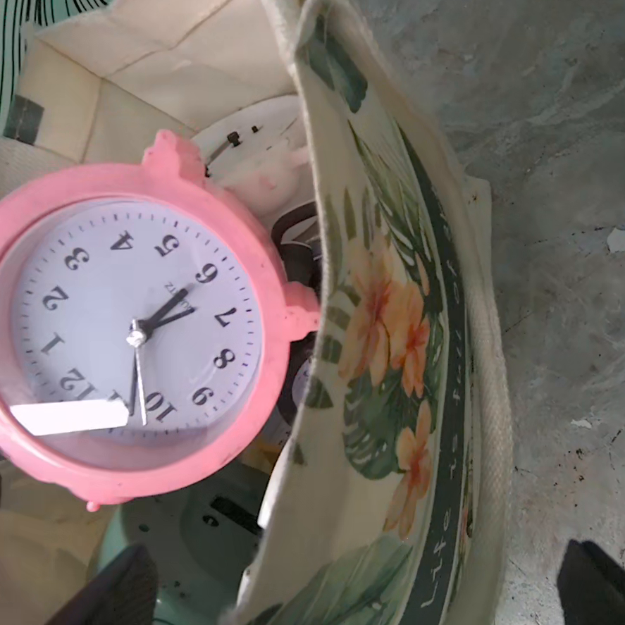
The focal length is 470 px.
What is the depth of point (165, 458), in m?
0.152
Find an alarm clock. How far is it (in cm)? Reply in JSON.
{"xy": [127, 313], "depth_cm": 15.5}
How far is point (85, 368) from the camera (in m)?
0.154
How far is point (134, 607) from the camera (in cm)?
8.9
